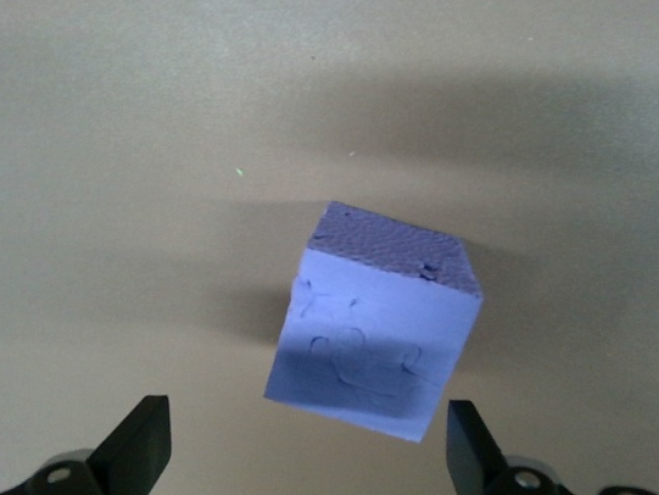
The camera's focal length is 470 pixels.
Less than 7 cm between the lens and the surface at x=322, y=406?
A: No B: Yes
A
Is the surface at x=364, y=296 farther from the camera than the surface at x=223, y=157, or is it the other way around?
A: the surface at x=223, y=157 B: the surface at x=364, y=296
A
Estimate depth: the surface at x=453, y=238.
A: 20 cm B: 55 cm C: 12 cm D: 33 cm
A
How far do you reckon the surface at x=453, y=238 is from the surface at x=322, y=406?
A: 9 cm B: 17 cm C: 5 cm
A
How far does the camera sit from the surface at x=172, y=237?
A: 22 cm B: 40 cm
A
